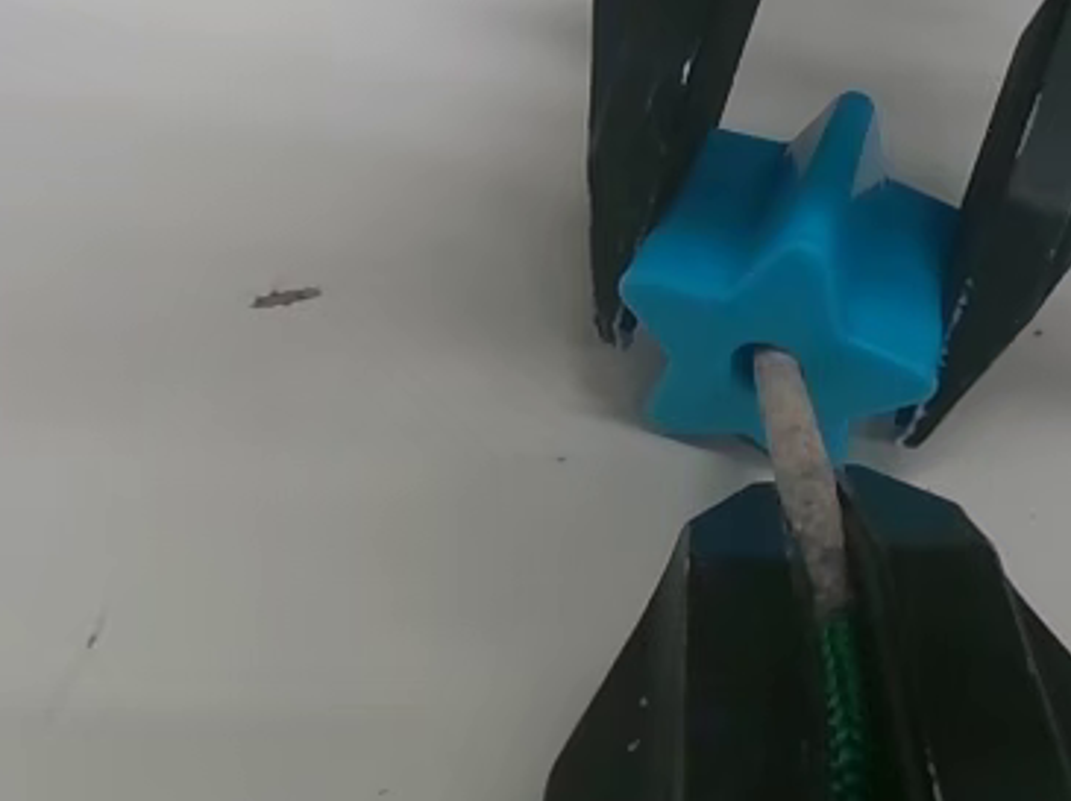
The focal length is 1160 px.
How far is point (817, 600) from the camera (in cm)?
8.2
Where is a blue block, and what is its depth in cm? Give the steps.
Position in the image: (784, 286)
Endpoints: (643, 246), (942, 289)
Span in pixels = √((942 − 643)² + (289 − 246)²) = 302 px
True span ≈ 3.1 cm
Distance from the camera = focal length × true span ÷ span in pixels = 1160 × 3.1 ÷ 302 = 11.9 cm
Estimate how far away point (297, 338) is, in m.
0.134
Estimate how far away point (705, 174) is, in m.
0.126
